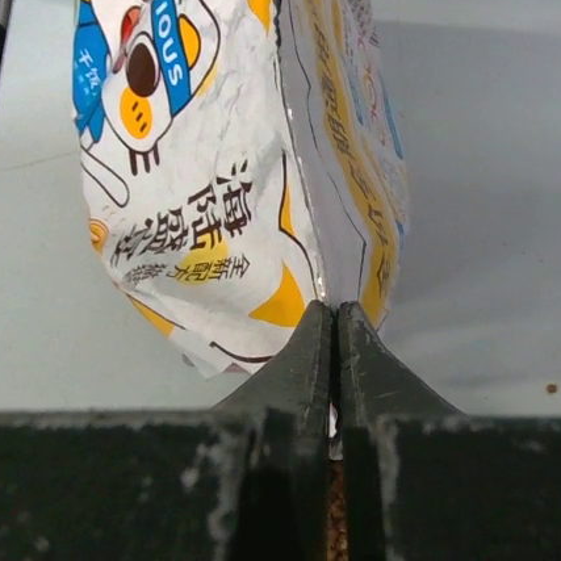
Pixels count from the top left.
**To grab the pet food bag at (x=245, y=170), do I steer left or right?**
Left.

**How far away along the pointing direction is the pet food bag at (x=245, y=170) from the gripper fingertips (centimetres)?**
6.2 centimetres.

